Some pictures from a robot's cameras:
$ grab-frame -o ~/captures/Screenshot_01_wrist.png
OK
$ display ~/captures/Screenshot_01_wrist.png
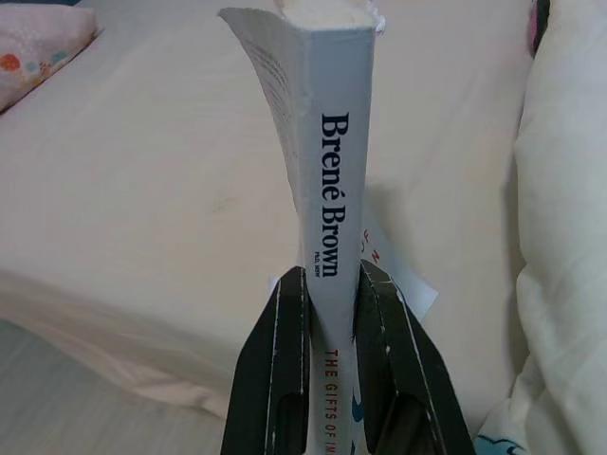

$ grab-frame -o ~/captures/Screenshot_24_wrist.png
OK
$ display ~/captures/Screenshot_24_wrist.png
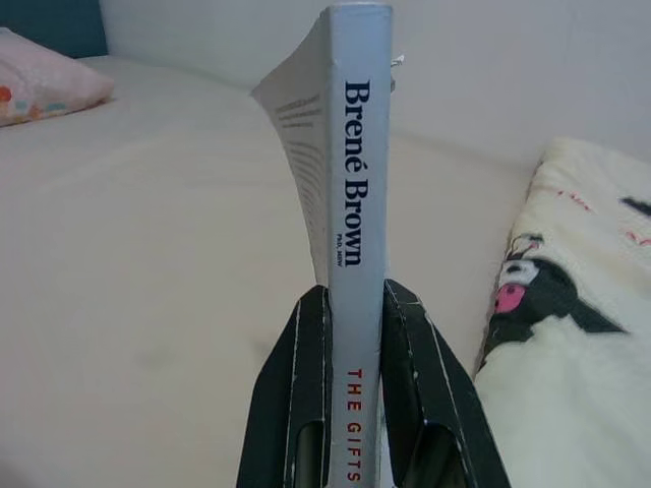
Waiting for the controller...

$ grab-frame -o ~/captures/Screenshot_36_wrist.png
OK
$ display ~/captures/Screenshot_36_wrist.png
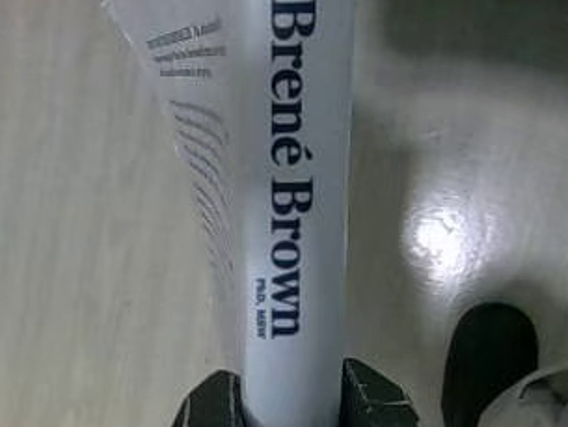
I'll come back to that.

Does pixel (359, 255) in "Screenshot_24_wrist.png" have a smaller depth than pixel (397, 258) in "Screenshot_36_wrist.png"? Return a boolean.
true
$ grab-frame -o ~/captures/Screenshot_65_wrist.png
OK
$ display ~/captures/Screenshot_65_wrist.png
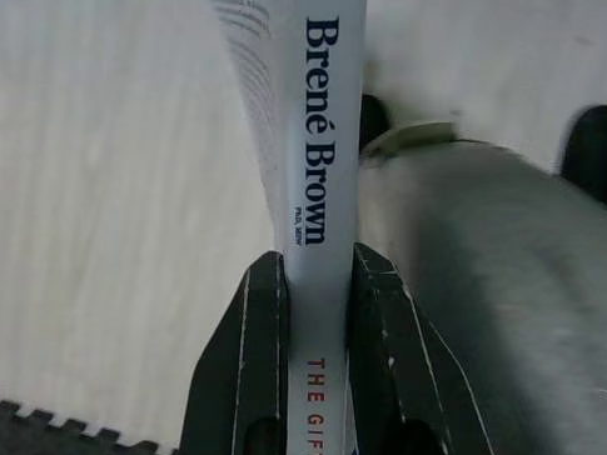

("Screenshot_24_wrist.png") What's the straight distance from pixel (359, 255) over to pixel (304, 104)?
1.5 inches
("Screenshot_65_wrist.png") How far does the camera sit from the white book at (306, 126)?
3.1 inches
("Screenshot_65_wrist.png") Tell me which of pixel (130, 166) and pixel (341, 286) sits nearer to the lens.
pixel (341, 286)
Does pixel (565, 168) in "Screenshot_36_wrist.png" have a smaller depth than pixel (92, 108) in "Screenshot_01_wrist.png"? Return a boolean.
true
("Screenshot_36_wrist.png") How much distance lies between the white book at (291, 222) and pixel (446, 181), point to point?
23.3 inches
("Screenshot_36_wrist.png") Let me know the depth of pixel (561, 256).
25.3 inches
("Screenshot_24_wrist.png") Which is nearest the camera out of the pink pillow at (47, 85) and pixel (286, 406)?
pixel (286, 406)
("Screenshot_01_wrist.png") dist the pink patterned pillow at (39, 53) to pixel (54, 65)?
1.5 inches
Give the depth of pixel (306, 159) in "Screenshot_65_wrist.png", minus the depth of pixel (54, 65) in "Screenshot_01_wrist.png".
-31.5 inches
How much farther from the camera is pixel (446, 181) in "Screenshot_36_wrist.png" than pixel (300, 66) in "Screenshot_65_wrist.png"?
22.9 inches
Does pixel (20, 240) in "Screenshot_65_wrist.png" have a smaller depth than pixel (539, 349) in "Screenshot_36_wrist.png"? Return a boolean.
false
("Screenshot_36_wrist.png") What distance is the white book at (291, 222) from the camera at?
3.2 inches
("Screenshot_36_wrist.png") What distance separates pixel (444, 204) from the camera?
25.9 inches
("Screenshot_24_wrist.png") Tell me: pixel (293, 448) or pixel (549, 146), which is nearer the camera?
pixel (293, 448)
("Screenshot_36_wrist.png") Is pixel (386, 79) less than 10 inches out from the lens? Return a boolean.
false
